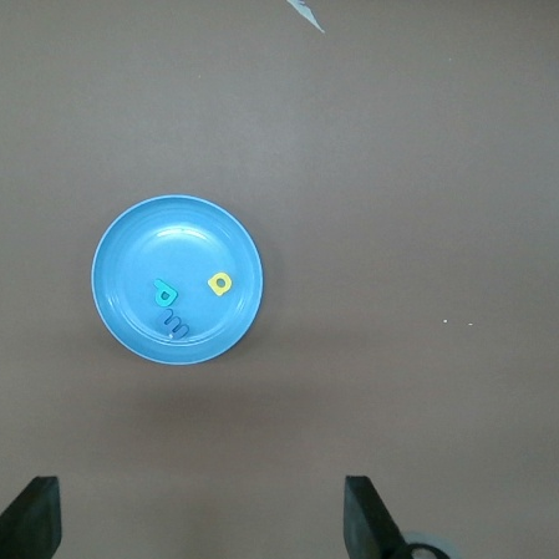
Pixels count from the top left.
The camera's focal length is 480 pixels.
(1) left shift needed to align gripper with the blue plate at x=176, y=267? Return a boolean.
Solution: True
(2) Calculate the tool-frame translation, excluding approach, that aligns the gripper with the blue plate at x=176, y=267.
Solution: 0.059 m left; 0.070 m up.
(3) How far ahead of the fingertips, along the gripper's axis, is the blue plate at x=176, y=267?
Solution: Approx. 0.414 m.
